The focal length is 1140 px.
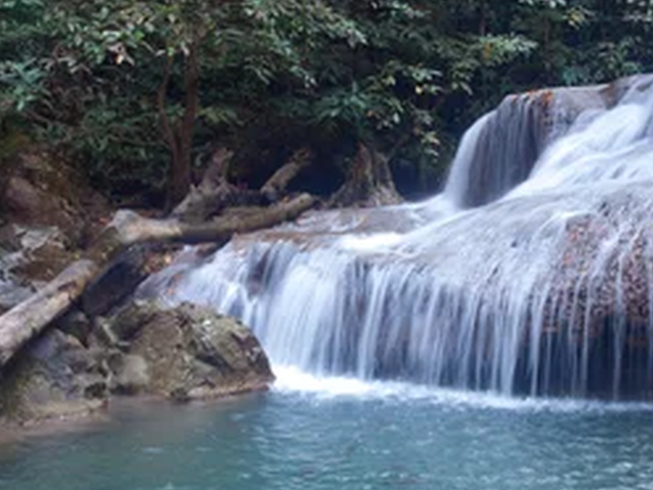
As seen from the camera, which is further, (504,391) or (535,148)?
(535,148)

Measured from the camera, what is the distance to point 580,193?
36.3ft

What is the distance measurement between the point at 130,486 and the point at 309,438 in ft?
5.48

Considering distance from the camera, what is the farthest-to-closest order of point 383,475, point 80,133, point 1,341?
1. point 80,133
2. point 1,341
3. point 383,475

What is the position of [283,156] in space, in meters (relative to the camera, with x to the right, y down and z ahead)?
(-0.62, -1.28, 16.93)

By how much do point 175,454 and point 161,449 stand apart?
199 mm

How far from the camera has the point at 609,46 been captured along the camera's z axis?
16.6 metres

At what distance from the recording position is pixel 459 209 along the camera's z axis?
13.8 m

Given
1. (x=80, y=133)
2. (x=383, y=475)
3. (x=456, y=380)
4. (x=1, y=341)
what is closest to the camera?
(x=383, y=475)

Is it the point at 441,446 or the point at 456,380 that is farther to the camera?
the point at 456,380

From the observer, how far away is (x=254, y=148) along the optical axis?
1665 cm

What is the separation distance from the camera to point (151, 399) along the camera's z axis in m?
9.38

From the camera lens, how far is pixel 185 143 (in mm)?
14519

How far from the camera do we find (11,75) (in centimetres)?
1420

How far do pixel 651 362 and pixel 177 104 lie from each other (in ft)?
28.7

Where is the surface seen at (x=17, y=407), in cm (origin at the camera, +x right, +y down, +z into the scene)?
(-225, 119, 848)

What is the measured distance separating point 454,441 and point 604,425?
1261mm

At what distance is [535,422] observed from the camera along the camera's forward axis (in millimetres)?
8375

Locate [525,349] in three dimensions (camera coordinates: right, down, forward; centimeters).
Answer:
(173, 91, 983)

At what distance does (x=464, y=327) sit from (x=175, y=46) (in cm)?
515

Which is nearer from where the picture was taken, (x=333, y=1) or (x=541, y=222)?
(x=541, y=222)

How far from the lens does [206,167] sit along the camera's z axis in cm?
1572

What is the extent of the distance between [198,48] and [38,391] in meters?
6.12
